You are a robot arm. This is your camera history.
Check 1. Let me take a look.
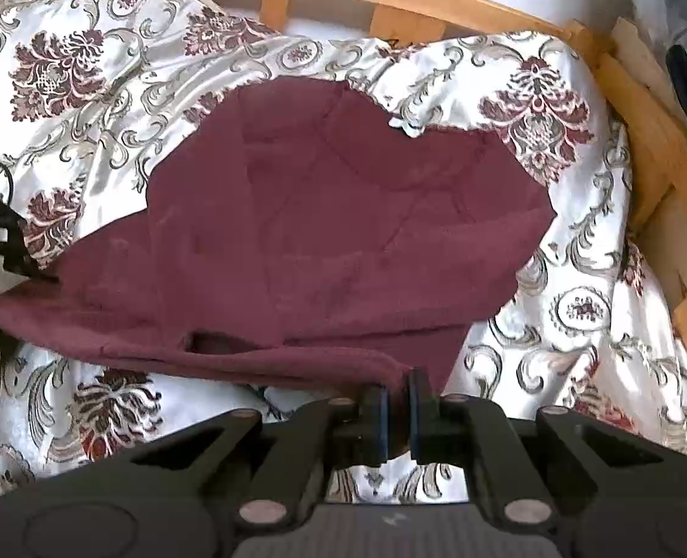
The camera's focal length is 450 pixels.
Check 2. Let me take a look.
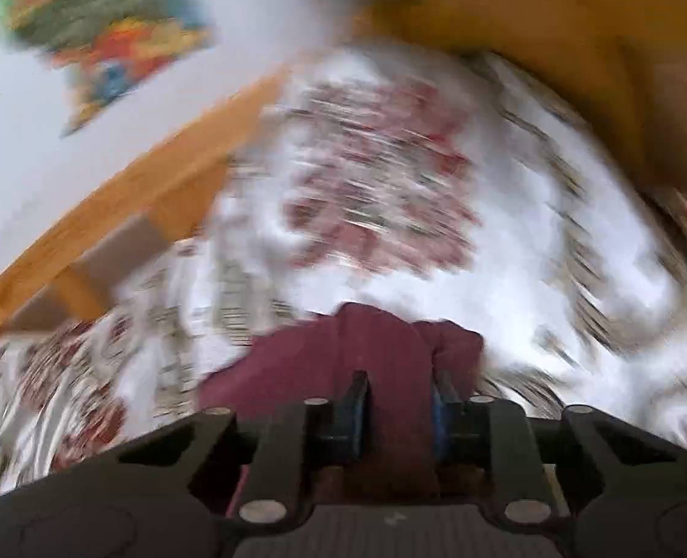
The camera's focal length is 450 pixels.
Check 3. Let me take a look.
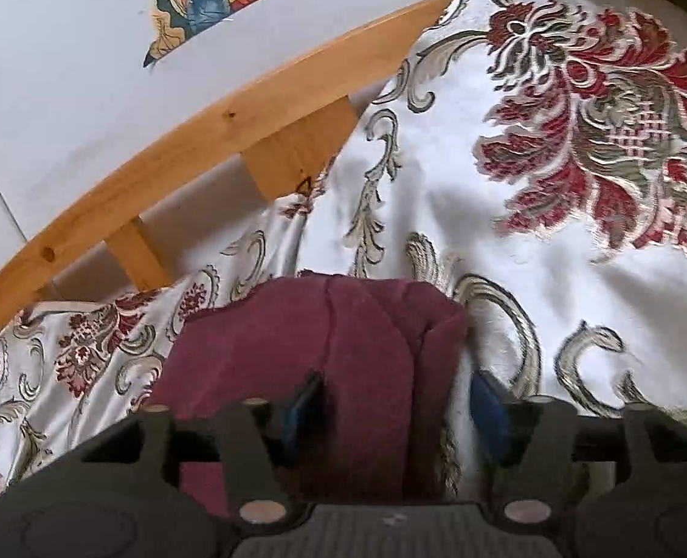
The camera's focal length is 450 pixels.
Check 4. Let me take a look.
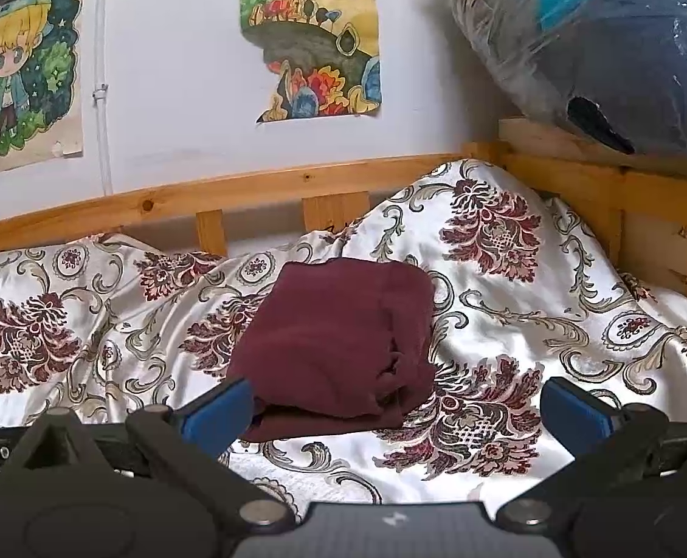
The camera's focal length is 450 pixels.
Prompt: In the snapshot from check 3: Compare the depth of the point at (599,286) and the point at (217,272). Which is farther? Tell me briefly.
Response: The point at (217,272).

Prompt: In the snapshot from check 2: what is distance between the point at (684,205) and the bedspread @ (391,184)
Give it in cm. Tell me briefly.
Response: I'd say 18.4 centimetres.

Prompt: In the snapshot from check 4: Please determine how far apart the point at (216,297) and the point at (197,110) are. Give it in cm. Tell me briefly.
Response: Close to 35.8 centimetres.

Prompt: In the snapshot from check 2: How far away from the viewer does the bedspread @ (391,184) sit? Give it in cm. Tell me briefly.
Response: 29.8 centimetres from the camera.

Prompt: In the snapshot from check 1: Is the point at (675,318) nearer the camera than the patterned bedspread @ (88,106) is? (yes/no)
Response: yes

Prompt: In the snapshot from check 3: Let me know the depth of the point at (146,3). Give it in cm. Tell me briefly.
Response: Around 40.8 centimetres.

